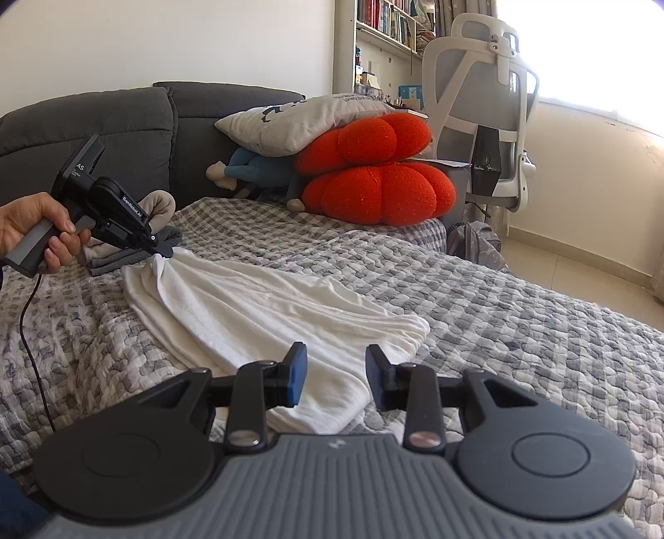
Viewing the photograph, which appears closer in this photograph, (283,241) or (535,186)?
(283,241)

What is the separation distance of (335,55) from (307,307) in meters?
1.58

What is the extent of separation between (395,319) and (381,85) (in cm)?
198.6

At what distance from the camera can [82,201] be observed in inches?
10.30

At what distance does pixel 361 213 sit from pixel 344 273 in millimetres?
238

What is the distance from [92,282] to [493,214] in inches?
83.77

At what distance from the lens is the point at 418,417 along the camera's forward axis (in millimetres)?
64

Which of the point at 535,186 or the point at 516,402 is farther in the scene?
the point at 535,186

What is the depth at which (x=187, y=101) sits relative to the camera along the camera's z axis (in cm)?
77.3

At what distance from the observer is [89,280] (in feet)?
1.24

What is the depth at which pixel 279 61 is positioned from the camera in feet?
3.70

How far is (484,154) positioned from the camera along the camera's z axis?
3.151 feet

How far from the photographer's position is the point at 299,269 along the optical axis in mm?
403

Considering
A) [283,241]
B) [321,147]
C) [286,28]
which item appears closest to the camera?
[283,241]

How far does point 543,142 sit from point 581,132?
32.2cm

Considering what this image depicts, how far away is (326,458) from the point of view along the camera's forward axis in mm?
51

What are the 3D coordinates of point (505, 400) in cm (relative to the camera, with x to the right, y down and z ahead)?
(4.6, 3.4, 6.9)

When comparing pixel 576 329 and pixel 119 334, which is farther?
pixel 576 329

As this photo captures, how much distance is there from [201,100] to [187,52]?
1.015ft

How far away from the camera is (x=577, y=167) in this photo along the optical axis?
1.54m

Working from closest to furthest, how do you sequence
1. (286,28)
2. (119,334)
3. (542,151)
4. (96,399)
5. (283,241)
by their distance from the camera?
(96,399) → (119,334) → (283,241) → (286,28) → (542,151)

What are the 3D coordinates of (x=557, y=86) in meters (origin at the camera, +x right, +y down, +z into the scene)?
(1.564, -1.322, 1.429)

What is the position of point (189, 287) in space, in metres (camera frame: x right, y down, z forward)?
(-0.163, 0.014, 0.320)
